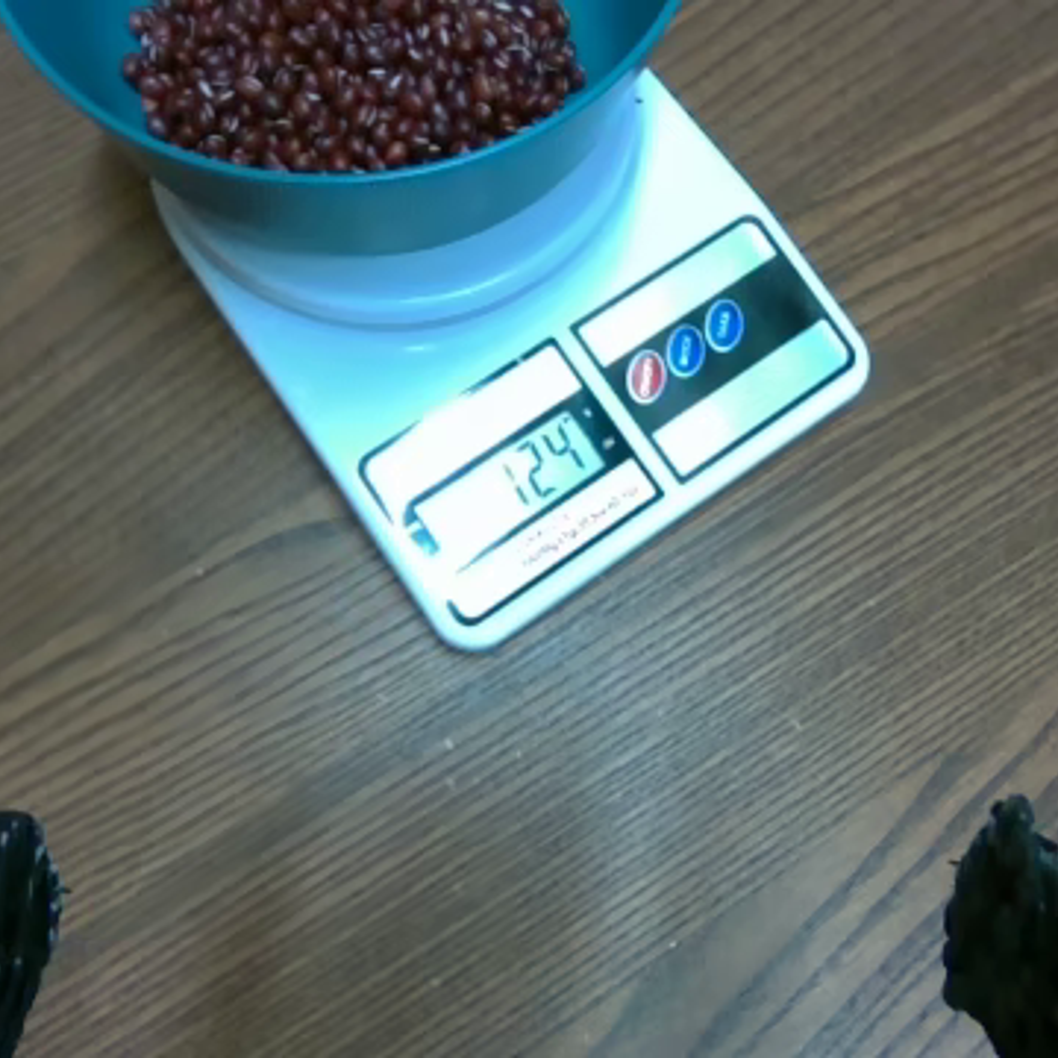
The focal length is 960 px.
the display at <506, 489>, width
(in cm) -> Looks like 2.0 cm.
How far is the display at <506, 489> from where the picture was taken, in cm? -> Approximately 26.5 cm.
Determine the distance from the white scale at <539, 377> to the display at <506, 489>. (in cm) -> Estimated: 3.4 cm.
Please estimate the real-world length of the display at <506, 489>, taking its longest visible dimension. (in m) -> I'd put the display at <506, 489> at 0.052 m.
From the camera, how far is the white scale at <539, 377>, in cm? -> The depth is 27.1 cm.
